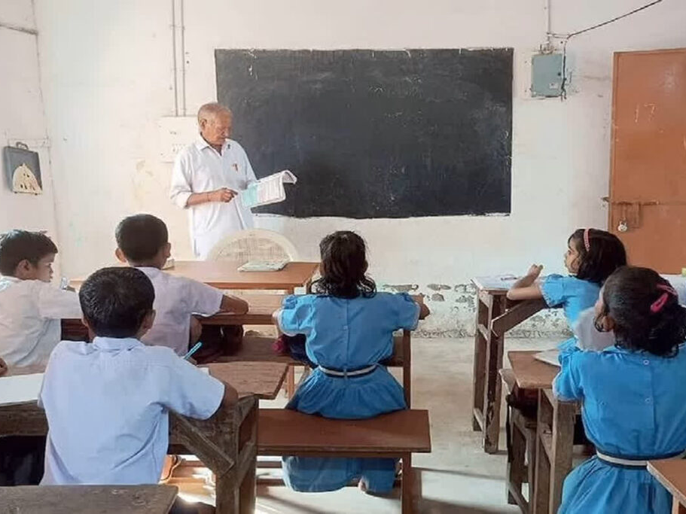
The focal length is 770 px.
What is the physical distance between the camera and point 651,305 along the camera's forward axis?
178 cm

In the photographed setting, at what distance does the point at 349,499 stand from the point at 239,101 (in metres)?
3.02

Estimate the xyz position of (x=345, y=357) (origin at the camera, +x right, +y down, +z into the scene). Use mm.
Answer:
(7, 326, 2506)

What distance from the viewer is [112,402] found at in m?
1.64

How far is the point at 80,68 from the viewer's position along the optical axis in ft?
16.8

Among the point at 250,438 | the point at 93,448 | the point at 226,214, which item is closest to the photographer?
the point at 93,448

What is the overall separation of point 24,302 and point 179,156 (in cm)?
230

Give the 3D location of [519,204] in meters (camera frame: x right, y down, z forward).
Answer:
(1.18, -0.35, 5.11)

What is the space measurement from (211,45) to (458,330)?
2540 millimetres

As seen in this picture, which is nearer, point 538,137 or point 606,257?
point 606,257

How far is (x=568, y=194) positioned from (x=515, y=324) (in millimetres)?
2287

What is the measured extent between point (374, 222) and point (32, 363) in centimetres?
302

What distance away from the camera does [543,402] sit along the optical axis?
2271 mm

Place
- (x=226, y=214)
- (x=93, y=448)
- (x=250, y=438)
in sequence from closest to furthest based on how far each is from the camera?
(x=93, y=448)
(x=250, y=438)
(x=226, y=214)

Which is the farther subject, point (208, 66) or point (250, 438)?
point (208, 66)

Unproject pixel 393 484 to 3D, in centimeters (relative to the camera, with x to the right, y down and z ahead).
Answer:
(19, 84, 284)

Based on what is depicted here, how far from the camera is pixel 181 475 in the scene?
299 centimetres

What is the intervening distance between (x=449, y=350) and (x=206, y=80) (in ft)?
7.80

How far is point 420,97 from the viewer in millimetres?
5004

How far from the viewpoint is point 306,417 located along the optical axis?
2461 mm

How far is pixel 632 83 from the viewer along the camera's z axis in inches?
183

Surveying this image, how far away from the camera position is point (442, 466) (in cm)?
310

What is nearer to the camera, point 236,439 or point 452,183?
point 236,439
